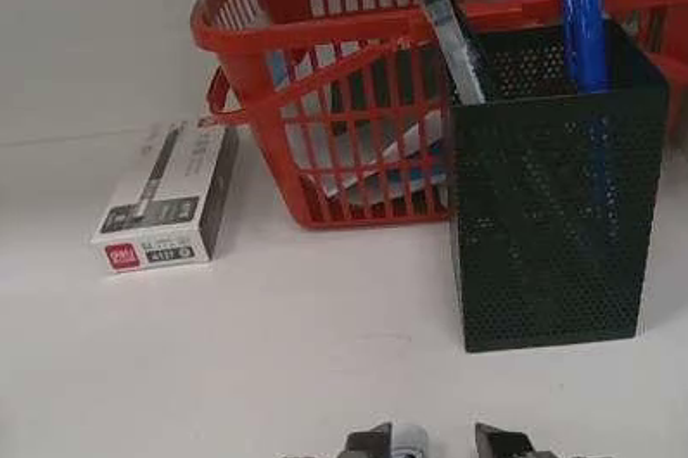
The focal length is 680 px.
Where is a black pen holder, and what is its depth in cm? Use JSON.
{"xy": [555, 166], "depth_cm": 23.0}
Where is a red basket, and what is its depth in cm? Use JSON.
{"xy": [317, 31], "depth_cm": 27.9}
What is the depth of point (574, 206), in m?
0.24
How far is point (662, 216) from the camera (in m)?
0.35
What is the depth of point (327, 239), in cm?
36.3
